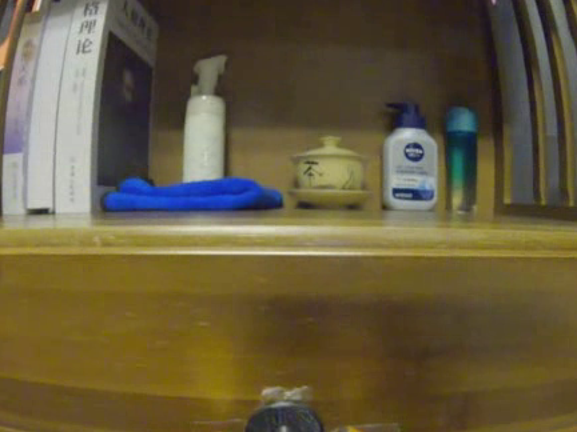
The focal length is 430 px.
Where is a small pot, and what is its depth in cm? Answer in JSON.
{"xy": [331, 166], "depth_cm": 40.0}
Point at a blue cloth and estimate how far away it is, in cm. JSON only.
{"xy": [230, 192], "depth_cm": 34.4}
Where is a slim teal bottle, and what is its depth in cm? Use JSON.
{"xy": [462, 119], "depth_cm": 43.6}
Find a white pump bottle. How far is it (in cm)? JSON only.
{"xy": [206, 110], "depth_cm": 42.1}
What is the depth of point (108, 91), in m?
0.335
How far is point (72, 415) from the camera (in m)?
0.141
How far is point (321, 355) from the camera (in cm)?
13.9
